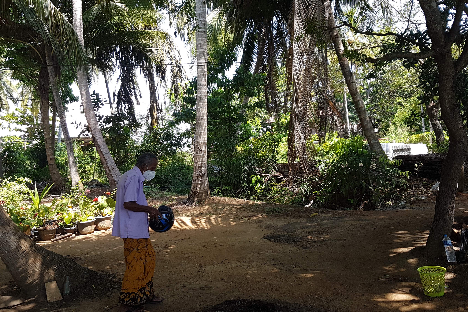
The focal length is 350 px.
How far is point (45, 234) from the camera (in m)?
6.691
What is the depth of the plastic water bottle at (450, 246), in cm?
412.9
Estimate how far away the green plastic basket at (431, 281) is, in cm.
355.7
